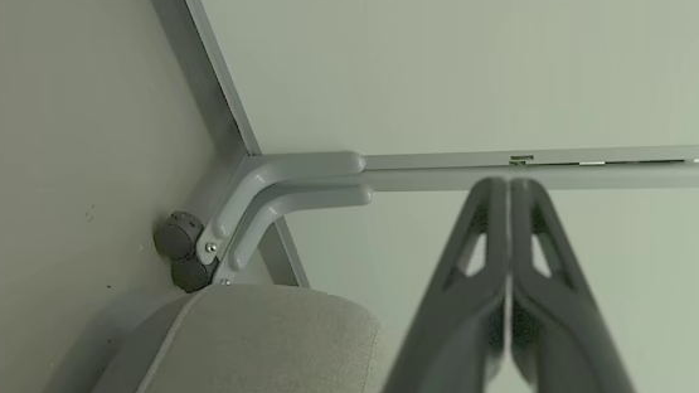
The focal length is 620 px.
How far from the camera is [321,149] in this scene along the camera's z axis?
3.207ft

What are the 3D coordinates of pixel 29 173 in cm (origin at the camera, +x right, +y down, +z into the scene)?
(-31.8, -2.5, 70.6)

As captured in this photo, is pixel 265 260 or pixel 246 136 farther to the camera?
pixel 265 260

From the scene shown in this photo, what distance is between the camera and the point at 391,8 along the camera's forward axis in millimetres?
793

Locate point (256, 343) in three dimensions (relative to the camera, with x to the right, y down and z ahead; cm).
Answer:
(-9.3, 15.4, 69.7)

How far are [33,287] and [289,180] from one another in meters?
0.389

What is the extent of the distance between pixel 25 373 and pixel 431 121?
558 millimetres

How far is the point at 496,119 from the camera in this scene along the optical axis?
869 millimetres

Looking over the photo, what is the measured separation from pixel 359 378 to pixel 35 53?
478 mm

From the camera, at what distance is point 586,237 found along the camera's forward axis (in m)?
0.974

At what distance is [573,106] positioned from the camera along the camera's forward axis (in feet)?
2.703

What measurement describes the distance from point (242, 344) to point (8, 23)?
396 mm

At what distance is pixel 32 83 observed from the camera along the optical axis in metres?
0.706

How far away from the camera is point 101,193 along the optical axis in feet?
2.630

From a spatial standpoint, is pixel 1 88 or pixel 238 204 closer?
pixel 1 88

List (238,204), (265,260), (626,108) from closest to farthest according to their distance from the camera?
(626,108)
(238,204)
(265,260)

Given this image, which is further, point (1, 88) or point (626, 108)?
point (626, 108)

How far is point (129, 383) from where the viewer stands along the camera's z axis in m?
0.697

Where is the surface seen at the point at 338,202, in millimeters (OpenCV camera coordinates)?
(-13, 8, 1013)

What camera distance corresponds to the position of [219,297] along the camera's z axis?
762 millimetres

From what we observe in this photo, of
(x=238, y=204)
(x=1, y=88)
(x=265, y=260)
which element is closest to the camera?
(x=1, y=88)

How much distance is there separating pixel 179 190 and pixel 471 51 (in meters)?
0.457

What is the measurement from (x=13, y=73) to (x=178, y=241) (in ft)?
0.974
